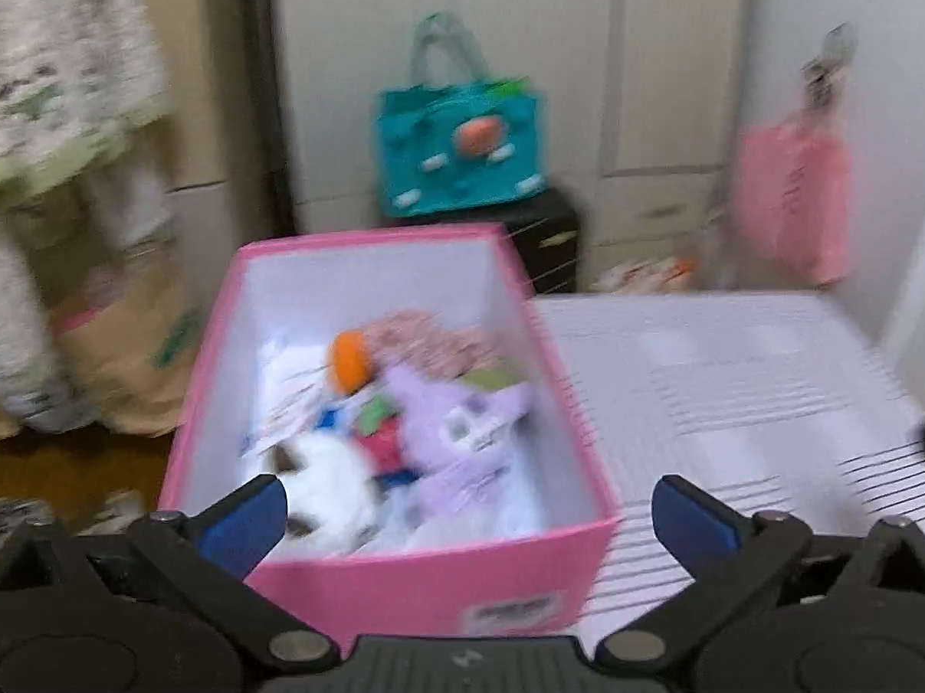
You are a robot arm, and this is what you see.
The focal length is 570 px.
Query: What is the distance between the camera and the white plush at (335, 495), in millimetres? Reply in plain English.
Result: The distance from the camera to the white plush at (335, 495) is 298 millimetres.
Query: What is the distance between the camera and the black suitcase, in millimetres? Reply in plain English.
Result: The distance from the camera to the black suitcase is 1076 millimetres.
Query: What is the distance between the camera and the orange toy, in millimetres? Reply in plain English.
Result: The distance from the camera to the orange toy is 437 millimetres.
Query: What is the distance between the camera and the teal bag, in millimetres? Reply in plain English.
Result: The distance from the camera to the teal bag is 932 millimetres.
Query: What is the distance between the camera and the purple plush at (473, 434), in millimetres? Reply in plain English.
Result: The distance from the camera to the purple plush at (473, 434) is 333 millimetres.
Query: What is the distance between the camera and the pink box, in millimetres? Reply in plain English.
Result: The distance from the camera to the pink box is 237 millimetres.
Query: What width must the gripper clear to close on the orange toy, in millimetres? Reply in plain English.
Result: In reality, the orange toy is 39 millimetres wide.
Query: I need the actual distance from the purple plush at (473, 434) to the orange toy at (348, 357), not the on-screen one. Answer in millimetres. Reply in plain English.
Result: The distance of the purple plush at (473, 434) from the orange toy is about 147 millimetres.
